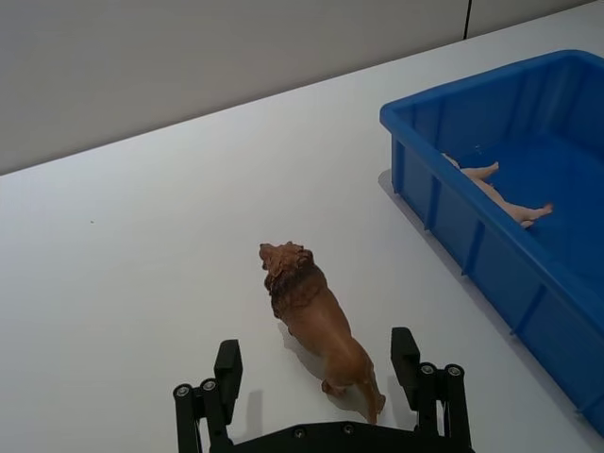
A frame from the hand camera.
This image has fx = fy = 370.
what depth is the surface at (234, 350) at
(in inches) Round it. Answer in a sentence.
The depth is 7 in.
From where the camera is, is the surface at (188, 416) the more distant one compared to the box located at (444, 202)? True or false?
False
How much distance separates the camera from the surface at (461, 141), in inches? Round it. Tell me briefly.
Roughly 12 in.
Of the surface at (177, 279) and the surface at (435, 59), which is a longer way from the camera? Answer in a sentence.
The surface at (435, 59) is further.
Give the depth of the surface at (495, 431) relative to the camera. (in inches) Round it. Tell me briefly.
About 7 in from the camera.
